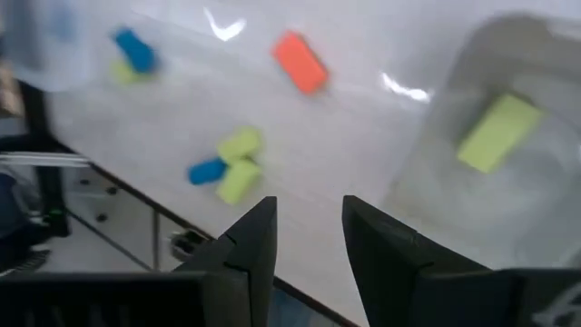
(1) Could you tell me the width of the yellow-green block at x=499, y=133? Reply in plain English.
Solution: Edge to edge, the yellow-green block at x=499, y=133 spans 33 mm.
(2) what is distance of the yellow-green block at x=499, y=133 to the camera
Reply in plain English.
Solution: By my estimate, the yellow-green block at x=499, y=133 is 231 mm from the camera.
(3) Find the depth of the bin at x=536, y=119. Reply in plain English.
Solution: Measured from the camera, the bin at x=536, y=119 is 218 mm away.
